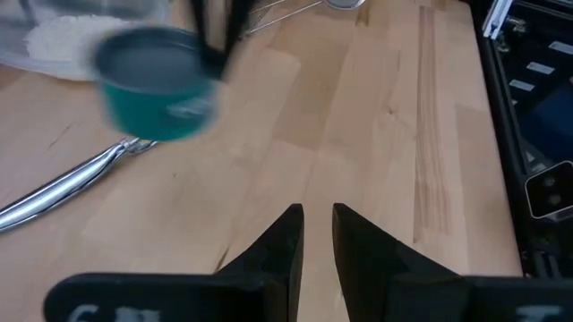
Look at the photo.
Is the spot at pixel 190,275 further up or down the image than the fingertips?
In the image, the spot at pixel 190,275 appears further down.
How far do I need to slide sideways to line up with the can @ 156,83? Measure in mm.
About 78 mm left, I think.
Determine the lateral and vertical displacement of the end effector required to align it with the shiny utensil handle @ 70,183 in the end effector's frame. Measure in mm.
You'd move 170 mm left and 30 mm down.
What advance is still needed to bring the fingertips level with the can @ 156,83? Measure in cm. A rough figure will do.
Estimated 5 cm.
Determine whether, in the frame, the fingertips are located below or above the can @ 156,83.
In the frame, the fingertips are below the can @ 156,83.
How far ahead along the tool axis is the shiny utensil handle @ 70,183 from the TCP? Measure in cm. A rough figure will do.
About 9 cm along the axis.
